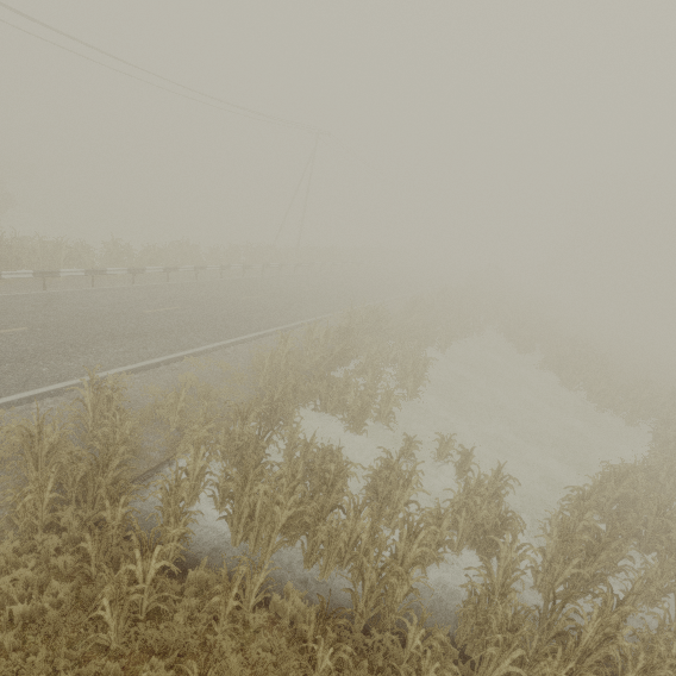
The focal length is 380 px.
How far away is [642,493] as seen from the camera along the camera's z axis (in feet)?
34.9

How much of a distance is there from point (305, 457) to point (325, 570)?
2765mm

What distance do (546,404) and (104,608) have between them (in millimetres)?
20243

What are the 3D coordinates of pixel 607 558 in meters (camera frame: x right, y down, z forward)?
(5.71, 4.69, 8.12)

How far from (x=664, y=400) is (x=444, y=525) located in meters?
18.6

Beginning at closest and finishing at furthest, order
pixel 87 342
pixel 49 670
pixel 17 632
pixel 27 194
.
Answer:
pixel 49 670 < pixel 17 632 < pixel 87 342 < pixel 27 194

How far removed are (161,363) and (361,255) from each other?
32772 millimetres

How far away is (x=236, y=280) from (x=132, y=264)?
602cm

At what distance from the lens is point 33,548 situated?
244 inches

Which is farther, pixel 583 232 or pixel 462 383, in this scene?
pixel 583 232

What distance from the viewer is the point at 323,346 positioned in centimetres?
1516

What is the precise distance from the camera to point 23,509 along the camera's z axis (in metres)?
6.15

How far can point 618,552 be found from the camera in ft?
26.3

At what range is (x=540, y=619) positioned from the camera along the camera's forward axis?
6.52m

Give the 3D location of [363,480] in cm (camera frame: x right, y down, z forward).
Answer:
(70, 397, 1056)

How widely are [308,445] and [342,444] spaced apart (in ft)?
10.1

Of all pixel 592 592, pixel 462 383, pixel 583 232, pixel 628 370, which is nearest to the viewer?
pixel 592 592

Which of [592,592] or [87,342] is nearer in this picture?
[592,592]

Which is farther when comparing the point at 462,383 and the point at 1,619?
the point at 462,383

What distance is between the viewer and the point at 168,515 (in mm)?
6903

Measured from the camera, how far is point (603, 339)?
114ft
